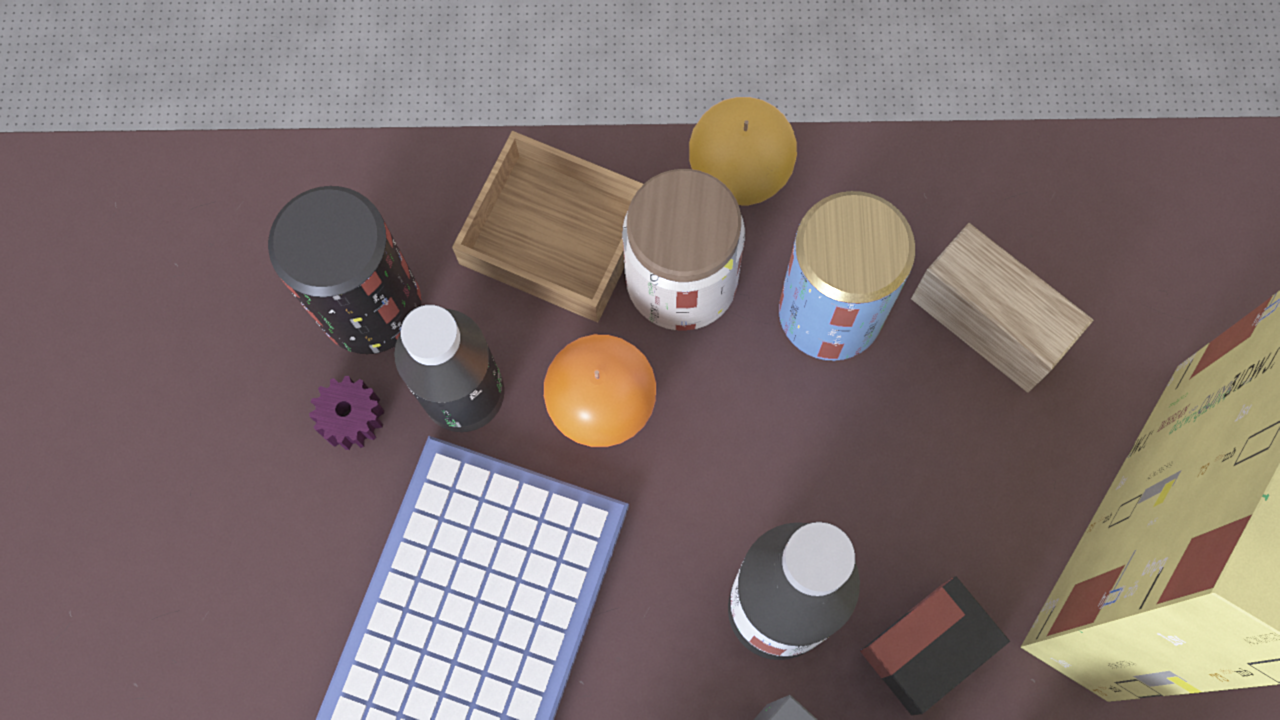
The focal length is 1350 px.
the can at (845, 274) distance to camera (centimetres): 73.7
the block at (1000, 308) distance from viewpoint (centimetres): 79.7
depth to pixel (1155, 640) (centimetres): 62.0
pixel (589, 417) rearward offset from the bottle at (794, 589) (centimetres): 17.9
